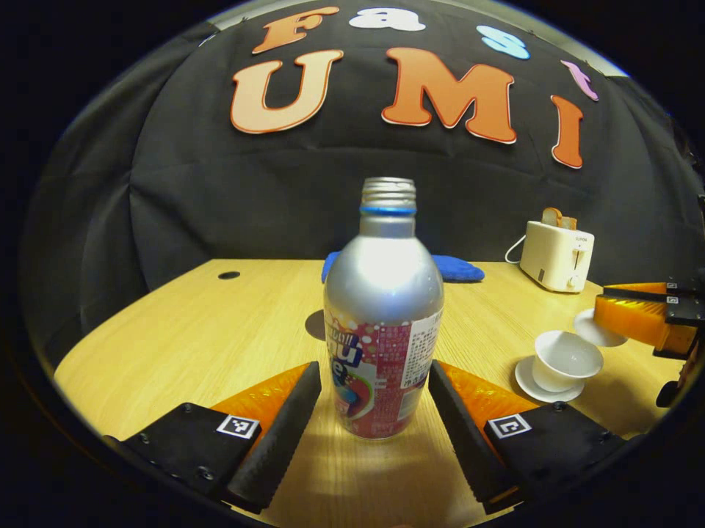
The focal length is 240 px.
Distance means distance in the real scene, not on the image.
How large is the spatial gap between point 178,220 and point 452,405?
60.0 cm

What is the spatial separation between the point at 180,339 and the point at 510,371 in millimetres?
349

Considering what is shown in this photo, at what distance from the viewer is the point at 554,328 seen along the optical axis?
0.693 ft

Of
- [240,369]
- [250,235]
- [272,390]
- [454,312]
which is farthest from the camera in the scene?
[250,235]

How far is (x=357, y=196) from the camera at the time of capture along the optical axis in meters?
0.431

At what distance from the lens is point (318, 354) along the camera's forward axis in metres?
0.206

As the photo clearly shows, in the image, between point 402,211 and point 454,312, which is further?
point 454,312

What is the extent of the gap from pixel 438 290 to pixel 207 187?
512mm

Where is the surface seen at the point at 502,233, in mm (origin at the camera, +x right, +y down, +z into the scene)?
(354, -85, 471)

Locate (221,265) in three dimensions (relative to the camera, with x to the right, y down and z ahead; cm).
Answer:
(-29.2, 0.3, 46.5)

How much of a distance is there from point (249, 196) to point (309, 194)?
0.127m

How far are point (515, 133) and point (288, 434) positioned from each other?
0.634m

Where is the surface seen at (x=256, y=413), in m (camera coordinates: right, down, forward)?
(-0.044, 0.074, 0.077)

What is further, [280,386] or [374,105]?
[374,105]

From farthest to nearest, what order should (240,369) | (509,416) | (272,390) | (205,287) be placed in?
(205,287)
(240,369)
(272,390)
(509,416)

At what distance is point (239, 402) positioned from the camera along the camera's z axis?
0.084 m

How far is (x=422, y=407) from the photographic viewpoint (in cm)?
13.7

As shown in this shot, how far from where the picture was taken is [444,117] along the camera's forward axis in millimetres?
348

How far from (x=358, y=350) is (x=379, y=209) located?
63 mm

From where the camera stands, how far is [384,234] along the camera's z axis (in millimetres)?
88

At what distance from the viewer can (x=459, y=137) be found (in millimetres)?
370

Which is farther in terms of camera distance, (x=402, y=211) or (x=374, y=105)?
(x=374, y=105)

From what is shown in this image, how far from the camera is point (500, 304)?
0.944 ft
